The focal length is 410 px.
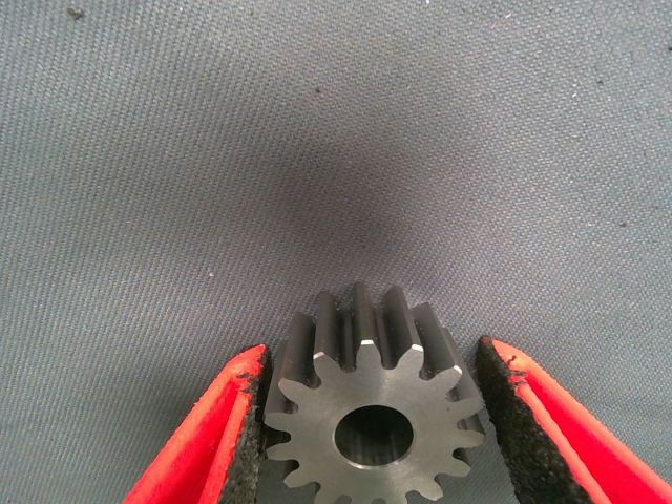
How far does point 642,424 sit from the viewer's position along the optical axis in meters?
0.104

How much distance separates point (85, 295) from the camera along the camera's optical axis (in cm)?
9.2

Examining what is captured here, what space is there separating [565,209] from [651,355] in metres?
0.046

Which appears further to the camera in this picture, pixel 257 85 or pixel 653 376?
pixel 653 376

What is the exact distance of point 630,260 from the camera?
88 mm

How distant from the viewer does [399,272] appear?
89 millimetres

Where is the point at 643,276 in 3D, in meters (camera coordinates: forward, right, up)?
(0.090, 0.068, -0.004)

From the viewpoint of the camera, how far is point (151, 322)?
0.310 feet

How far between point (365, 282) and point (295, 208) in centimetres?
2.2

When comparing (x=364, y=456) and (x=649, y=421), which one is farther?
(x=649, y=421)

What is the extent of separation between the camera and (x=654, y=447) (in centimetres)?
10.6

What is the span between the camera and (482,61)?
7.4 cm

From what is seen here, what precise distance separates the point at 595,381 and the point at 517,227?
0.155ft

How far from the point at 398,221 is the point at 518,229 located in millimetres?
26

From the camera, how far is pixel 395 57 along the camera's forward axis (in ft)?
0.242

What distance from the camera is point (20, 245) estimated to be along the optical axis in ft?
0.288

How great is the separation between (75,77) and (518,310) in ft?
0.339

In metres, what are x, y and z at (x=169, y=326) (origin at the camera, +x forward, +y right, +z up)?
(0.095, -0.040, -0.016)

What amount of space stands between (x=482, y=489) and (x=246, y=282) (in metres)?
0.085

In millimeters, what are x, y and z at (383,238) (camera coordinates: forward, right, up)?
(86, 10, 4)

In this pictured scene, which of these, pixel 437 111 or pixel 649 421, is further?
pixel 649 421
